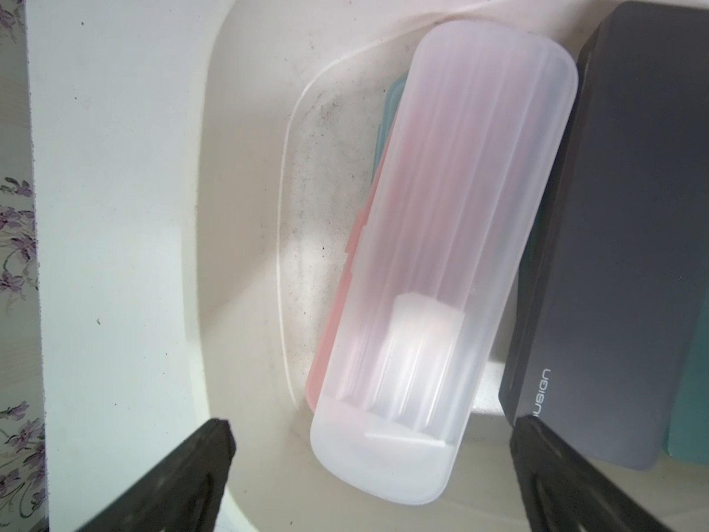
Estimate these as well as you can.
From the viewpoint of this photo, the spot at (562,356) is 14 centimeters away.
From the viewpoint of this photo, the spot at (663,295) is 13 centimeters away.
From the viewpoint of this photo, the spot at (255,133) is 18 centimeters away.
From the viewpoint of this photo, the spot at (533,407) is 14 centimeters away.
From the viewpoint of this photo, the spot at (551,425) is 14 centimeters away.
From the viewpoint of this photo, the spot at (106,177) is 25 centimeters away.
